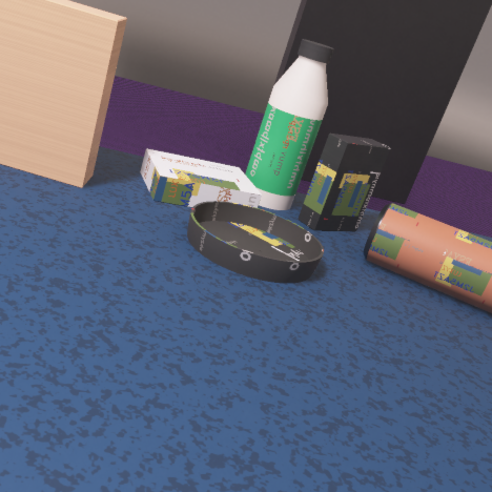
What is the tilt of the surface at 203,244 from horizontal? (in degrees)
82
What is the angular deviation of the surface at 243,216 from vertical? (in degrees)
7
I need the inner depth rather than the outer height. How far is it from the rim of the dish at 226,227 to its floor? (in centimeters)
1.6
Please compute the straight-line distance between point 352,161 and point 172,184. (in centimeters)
16.4
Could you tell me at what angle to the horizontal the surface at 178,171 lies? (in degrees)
0
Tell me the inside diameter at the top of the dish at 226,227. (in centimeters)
10.4
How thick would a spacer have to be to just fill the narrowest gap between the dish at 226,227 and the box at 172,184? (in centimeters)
2.1
